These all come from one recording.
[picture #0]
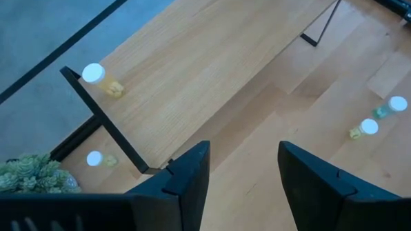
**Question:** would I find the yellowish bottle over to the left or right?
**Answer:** left

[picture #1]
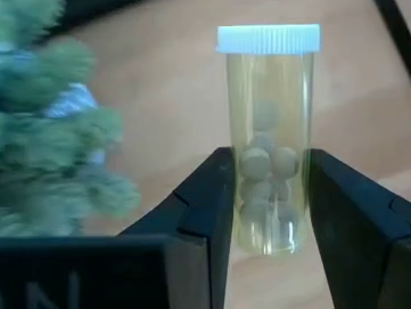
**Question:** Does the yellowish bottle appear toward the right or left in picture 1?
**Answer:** right

